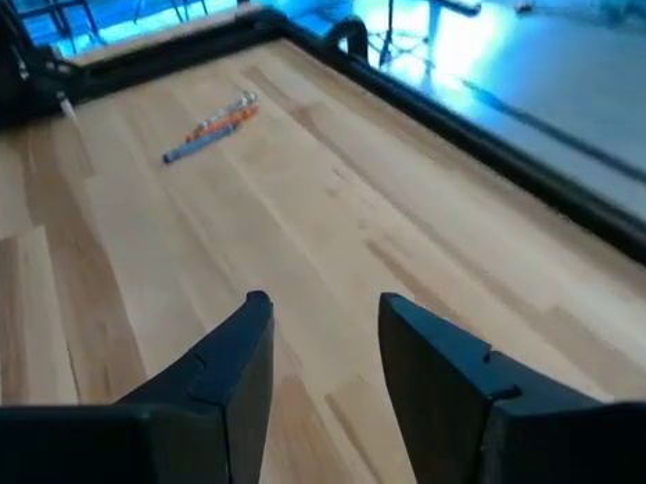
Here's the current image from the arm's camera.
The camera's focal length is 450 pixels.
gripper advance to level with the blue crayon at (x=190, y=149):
36.9 cm
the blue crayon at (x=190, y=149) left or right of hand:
left
